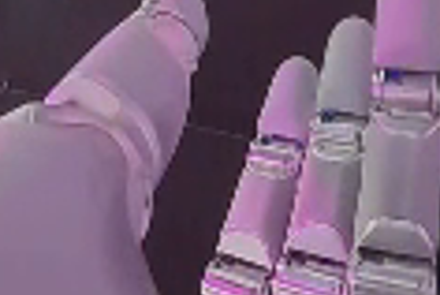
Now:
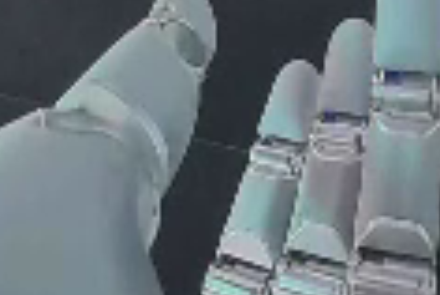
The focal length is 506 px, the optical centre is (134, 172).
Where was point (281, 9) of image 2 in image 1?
[291, 5]
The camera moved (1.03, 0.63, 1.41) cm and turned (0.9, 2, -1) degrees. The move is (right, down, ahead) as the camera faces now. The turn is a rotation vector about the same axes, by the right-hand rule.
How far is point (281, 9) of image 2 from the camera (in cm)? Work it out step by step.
In image 1: (291, 5)
Lens distortion: too large to triangulate
Estimated depth ≈ 84.0 cm
